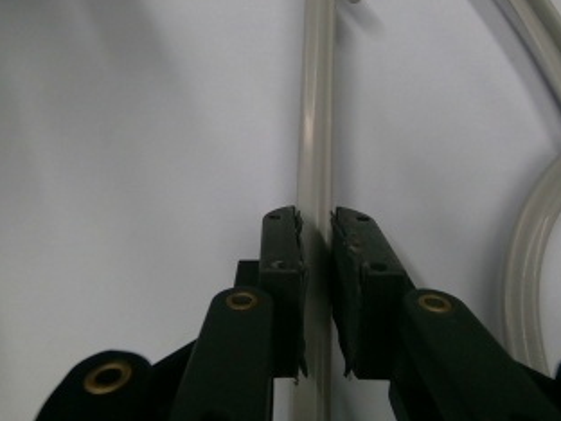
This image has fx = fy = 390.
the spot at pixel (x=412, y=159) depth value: 13.5 cm.
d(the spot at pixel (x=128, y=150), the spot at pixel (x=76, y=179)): 2.1 cm.
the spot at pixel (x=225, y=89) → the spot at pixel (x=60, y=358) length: 10.6 cm.
